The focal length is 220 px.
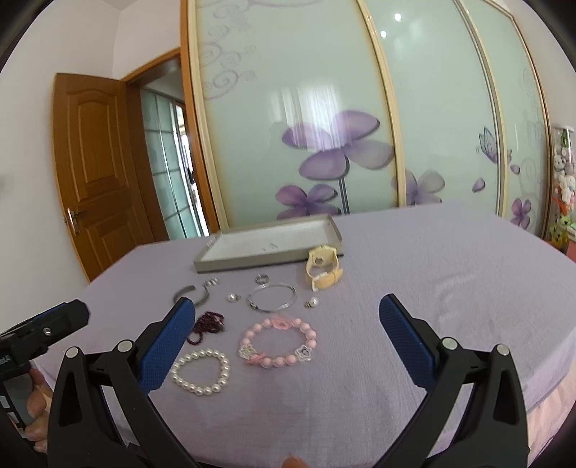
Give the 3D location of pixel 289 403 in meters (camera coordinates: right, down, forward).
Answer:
(0.001, 0.151, 0.155)

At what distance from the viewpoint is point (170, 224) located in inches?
86.99

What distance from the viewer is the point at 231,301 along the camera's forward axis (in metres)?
0.321

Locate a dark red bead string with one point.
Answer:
(207, 326)

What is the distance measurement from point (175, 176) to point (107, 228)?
143.2 cm

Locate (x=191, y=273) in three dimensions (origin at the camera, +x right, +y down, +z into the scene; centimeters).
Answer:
(-20.1, 8.3, 43.1)

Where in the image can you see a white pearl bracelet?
[201,372]

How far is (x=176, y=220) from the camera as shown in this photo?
7.779 feet

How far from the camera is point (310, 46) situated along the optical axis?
0.700 metres

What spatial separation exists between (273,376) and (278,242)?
13.63 inches

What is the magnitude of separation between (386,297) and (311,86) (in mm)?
934

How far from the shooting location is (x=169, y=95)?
2.236m

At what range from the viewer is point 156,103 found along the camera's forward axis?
77.10 inches

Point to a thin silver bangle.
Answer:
(272, 297)

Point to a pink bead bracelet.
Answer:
(278, 341)

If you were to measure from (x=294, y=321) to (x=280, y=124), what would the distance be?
81.2 centimetres

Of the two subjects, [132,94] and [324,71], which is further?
[132,94]

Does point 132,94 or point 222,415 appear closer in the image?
point 222,415

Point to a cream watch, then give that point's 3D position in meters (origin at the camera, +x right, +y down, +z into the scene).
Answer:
(323, 266), at (0.062, 0.057, 0.378)

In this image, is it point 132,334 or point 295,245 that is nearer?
point 132,334

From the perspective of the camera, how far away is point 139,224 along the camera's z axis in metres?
1.543

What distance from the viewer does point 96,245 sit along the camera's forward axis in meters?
1.080

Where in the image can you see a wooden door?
[97,169]
